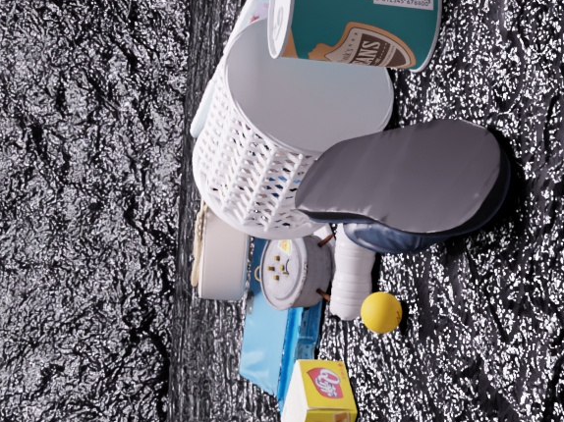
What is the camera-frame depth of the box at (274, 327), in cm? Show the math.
Opposite edges: (267, 240), (250, 381)
Real size parallel to the image plane ≈ 19.6 cm
Size in pixels = sqrt((267 - 250)^2 + (381 - 240)^2) = 142 px
Focal length ≈ 900 px
Distance = focal length * real size / size in pixels = 900 * 19.6 / 142 = 124.2 cm
